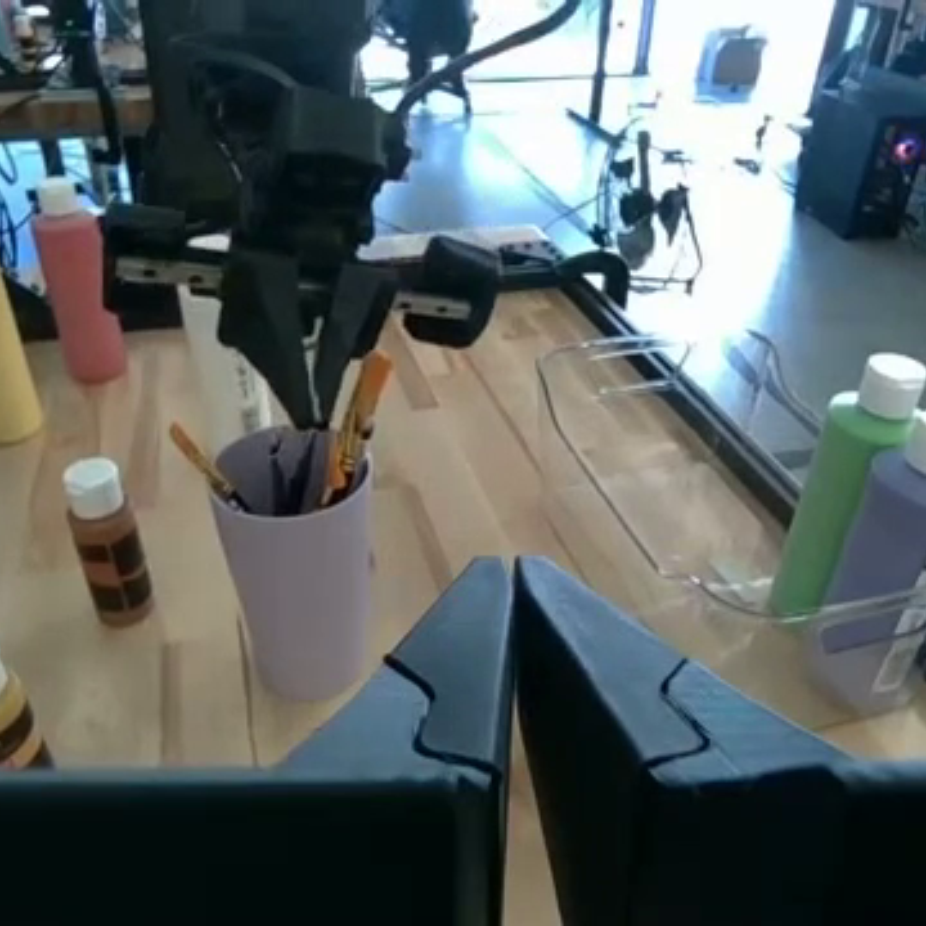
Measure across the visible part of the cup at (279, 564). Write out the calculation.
True size ≈ 7.1 cm
Opposite edges: (226, 563), (370, 566)
Size in the image = √((370 - 226)² + (566 - 563)²) = 144 px
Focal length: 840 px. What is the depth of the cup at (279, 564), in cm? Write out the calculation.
Depth = focal length × true size / size in the image = 840 × 7.1 / 144 = 41.4 cm
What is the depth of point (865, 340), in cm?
256.3
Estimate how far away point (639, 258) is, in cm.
256.3
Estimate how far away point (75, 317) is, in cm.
67.2
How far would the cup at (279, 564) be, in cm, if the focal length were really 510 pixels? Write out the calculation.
Depth = focal length × true size / size in the image = 510 × 7.1 / 144 = 25.1 cm
